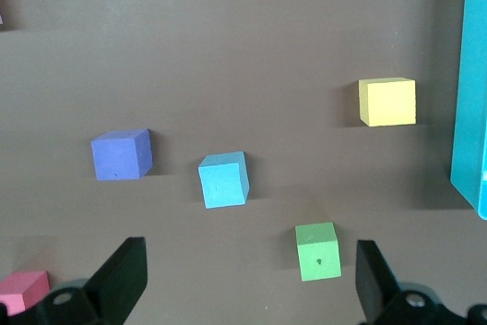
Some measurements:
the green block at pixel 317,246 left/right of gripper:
right
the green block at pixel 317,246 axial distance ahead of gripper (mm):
341
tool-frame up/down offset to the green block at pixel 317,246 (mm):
down by 169
